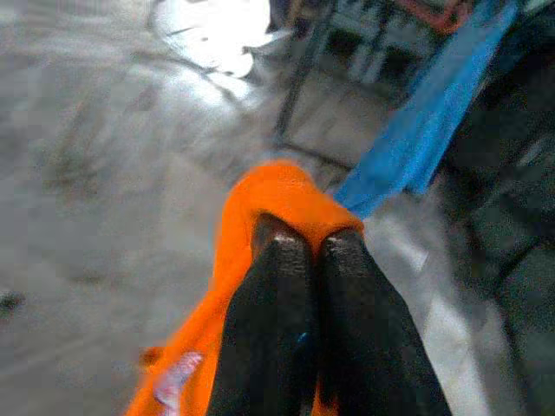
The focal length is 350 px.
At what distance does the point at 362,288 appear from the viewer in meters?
0.064

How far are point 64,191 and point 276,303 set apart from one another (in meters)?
1.062

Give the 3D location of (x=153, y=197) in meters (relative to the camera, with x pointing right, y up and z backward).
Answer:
(-0.368, 0.031, -1.016)

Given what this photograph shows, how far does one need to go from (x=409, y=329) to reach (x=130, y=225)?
3.195ft

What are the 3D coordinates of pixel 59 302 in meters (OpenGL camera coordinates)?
(-0.509, -0.216, -0.802)

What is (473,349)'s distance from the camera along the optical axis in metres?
1.014

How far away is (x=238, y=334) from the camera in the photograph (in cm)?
6.2

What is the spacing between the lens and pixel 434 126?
68.9cm

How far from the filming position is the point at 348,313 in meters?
0.061

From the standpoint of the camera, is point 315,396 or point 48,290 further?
point 48,290

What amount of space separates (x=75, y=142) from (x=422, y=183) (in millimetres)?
993

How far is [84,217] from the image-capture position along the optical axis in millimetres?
914

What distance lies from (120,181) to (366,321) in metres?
1.077

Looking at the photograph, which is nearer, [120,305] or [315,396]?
[315,396]

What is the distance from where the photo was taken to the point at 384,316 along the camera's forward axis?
0.060 metres

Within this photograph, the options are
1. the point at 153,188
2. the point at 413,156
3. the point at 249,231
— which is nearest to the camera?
the point at 249,231

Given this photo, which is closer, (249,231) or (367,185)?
(249,231)

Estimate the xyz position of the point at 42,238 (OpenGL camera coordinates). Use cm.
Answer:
(-58.8, -7.6, -86.2)

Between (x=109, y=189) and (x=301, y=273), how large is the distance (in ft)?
3.434

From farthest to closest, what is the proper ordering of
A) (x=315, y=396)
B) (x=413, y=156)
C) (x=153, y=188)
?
(x=153, y=188)
(x=413, y=156)
(x=315, y=396)

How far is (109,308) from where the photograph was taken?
0.816m

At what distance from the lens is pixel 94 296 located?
0.822 meters

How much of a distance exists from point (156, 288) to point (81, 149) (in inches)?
20.28
